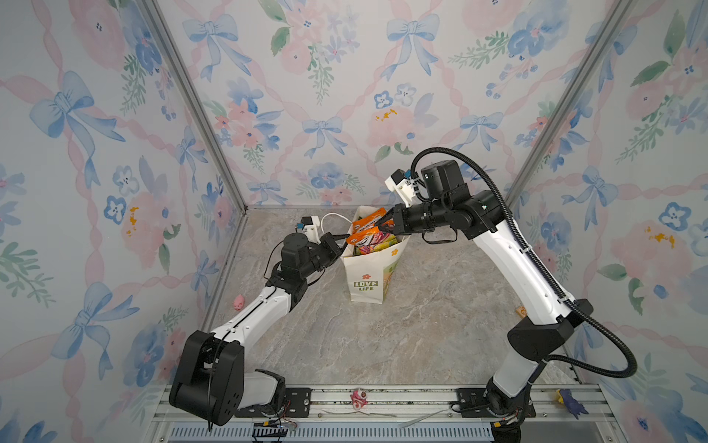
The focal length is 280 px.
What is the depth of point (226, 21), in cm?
74.6
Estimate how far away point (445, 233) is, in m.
1.149
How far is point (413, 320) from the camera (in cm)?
90.7
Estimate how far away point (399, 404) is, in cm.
76.4
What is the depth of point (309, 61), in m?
0.826
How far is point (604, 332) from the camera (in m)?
0.404
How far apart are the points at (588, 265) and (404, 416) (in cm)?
69.2
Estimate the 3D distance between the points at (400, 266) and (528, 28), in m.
0.805
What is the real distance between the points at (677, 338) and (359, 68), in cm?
102.8
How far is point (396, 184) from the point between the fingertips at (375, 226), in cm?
11.5
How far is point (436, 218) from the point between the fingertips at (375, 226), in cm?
16.5
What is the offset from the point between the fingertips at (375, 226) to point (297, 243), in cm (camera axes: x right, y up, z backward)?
-18.3, -4.0, 3.4
